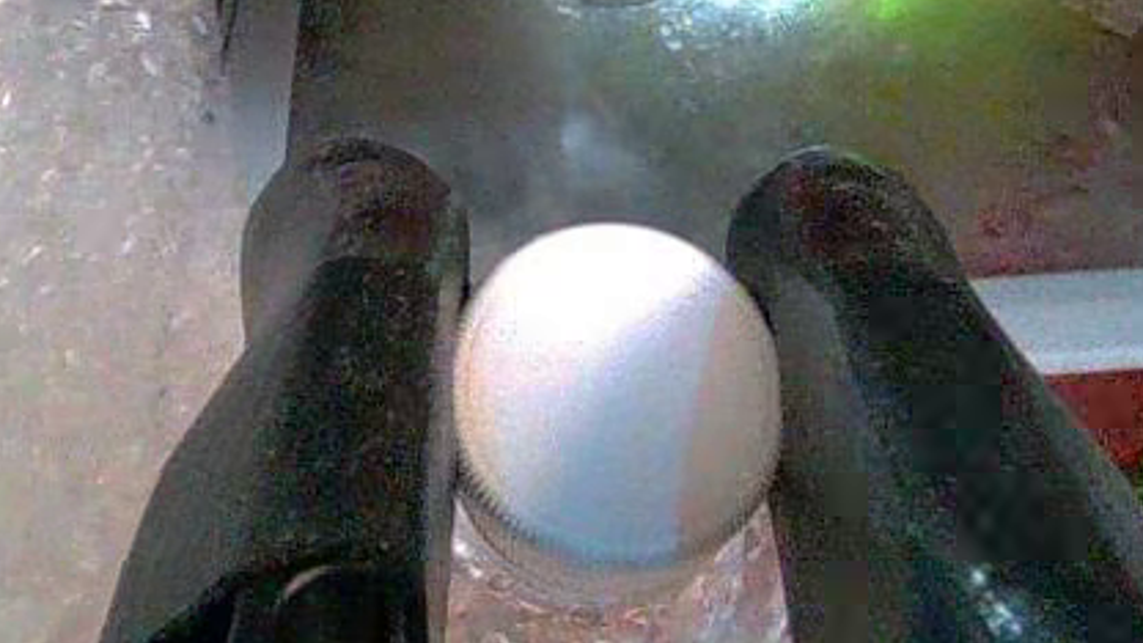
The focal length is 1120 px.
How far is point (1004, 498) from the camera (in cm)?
5.9
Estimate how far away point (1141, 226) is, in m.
0.414
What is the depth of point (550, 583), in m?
0.080
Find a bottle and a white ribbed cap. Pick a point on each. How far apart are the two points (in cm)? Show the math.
Bottle: pixel (616, 597), depth ~ 8.0 cm
White ribbed cap: pixel (616, 369), depth ~ 8.1 cm
Gap across the image ~ 1.6 cm
Depth gap = 8.1 - 8.0 = 0.1 cm
Distance = sqrt(gap across the image**2 + depth gap**2) = sqrt(1.6**2 + 0.1**2) = 1.6 cm
